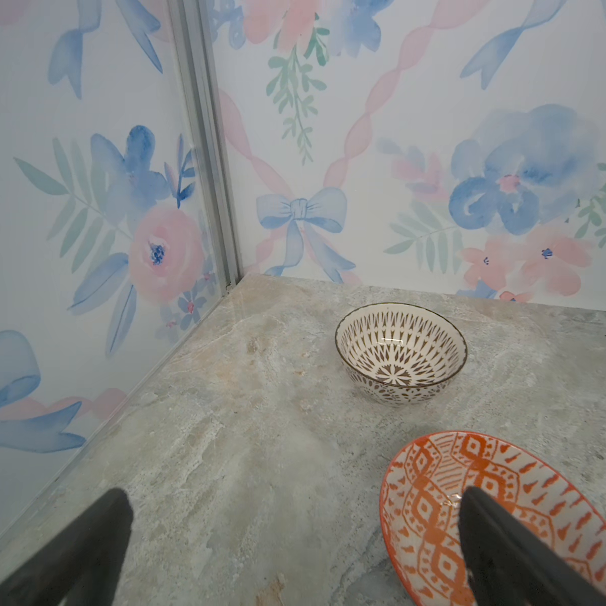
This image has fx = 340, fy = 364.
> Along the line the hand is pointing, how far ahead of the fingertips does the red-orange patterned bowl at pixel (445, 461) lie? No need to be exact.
about 102 mm
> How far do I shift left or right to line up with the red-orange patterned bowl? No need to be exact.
106 mm right
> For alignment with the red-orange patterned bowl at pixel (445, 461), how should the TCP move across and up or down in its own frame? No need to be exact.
106 mm right / 103 mm down
